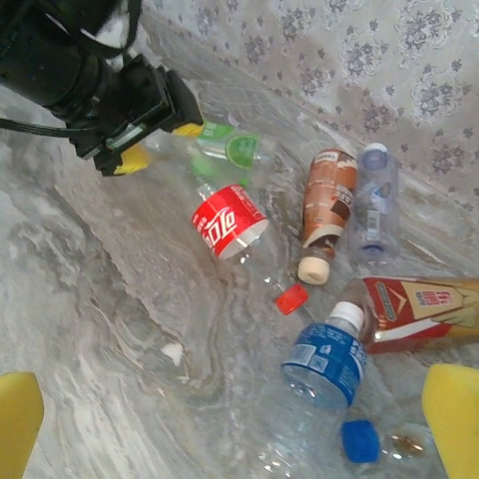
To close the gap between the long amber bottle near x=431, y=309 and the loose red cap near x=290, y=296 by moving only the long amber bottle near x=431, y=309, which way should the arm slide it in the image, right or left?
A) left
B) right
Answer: A
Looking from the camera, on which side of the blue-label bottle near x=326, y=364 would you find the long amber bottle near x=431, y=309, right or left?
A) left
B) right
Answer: B
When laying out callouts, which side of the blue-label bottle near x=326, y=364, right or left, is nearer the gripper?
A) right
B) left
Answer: B
